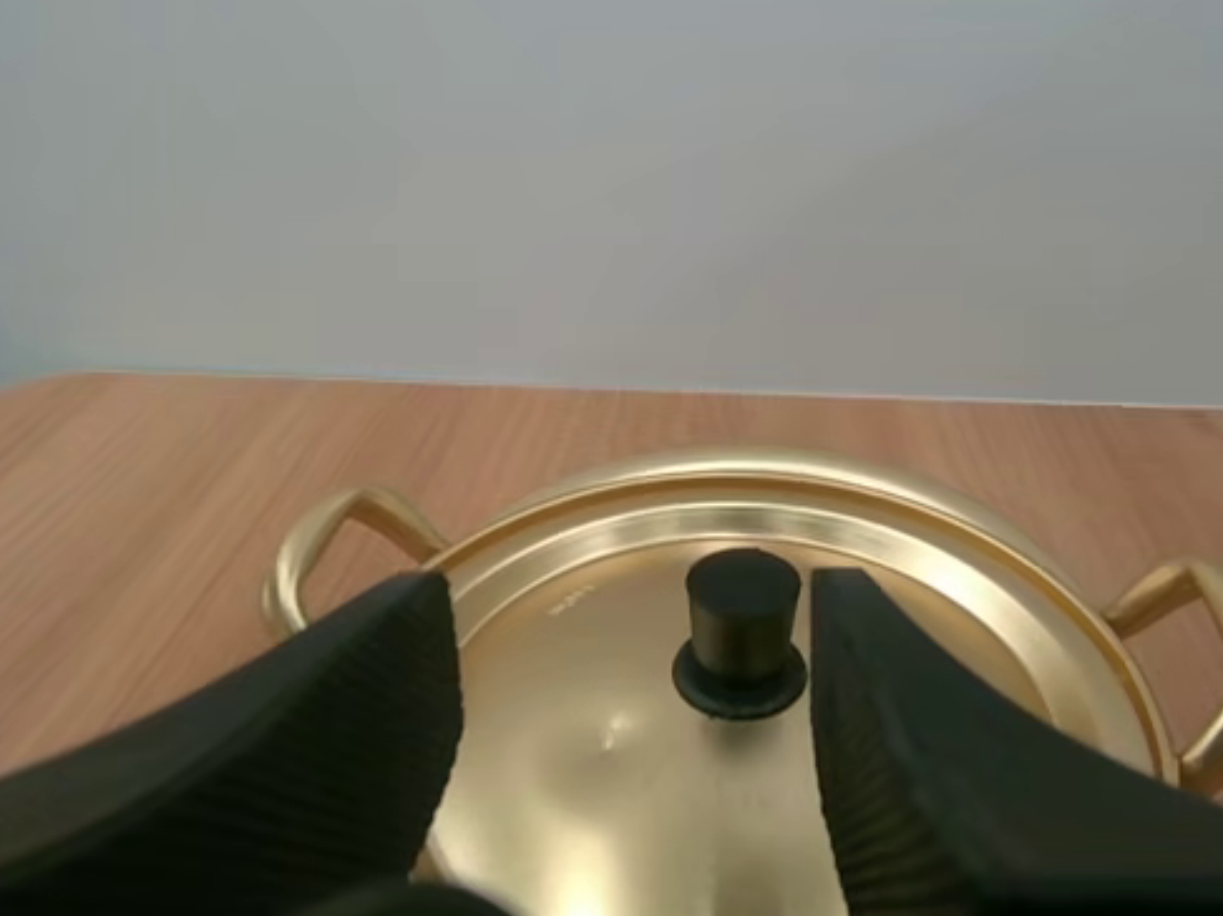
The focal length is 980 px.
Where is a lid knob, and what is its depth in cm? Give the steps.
Position in the image: (738, 668)
Edges: (739, 549), (739, 718)
Apparent size = 718 − 549 = 169 px
Physical size ≈ 3.4 cm
Distance from the camera = focal length × physical size ÷ apparent size = 980 × 3.4 ÷ 169 = 19.7 cm
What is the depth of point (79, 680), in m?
0.293
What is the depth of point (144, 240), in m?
0.415
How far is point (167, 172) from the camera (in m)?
0.399
